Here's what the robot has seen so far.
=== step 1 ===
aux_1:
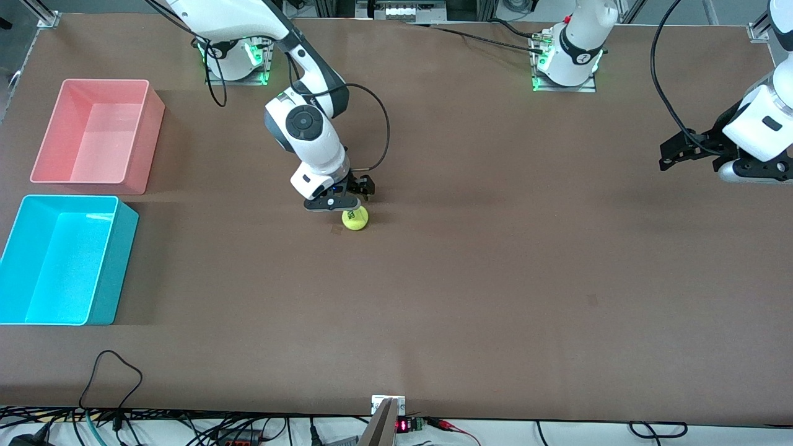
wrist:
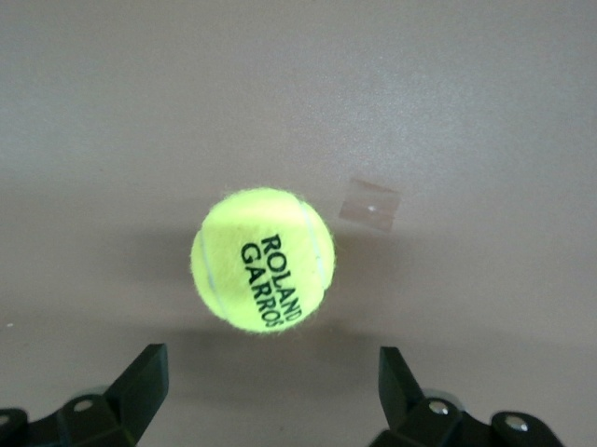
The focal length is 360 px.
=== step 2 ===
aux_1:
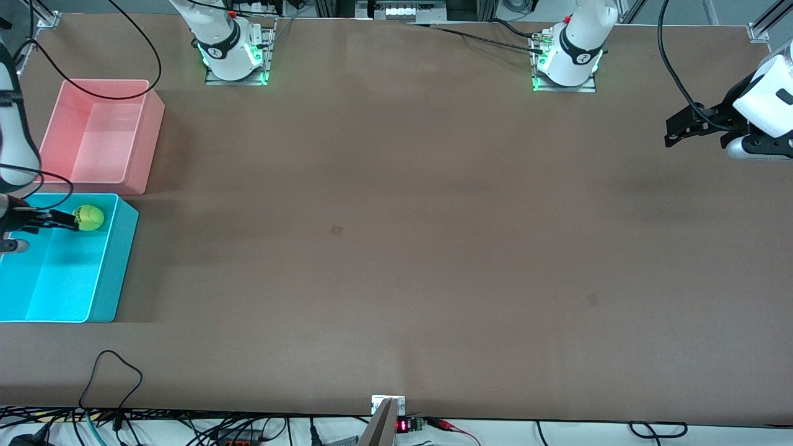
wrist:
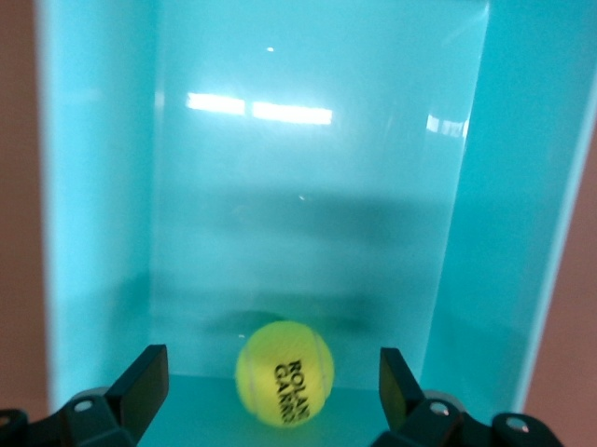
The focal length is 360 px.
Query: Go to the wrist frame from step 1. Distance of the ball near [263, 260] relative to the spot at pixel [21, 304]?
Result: roughly 183mm
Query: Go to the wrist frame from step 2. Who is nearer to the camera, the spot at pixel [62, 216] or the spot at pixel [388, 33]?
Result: the spot at pixel [62, 216]
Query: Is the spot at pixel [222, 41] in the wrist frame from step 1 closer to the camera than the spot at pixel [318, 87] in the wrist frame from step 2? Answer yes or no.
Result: yes
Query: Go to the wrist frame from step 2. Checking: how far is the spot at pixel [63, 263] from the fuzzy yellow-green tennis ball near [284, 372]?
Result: roughly 141mm
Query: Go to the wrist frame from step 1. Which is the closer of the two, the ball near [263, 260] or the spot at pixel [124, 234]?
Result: the ball near [263, 260]
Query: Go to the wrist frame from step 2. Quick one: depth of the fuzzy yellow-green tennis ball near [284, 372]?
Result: roughly 229mm
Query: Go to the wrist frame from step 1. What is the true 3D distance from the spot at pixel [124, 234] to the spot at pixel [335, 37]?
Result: roughly 164mm
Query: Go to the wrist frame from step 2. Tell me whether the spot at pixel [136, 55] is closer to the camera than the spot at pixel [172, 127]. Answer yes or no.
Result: yes
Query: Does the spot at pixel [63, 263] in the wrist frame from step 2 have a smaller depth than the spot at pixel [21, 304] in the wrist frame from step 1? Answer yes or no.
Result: yes
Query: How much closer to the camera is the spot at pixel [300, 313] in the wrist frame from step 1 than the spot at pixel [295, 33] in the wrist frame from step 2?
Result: 79mm
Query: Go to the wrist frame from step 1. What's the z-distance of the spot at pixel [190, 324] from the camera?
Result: roughly 215mm
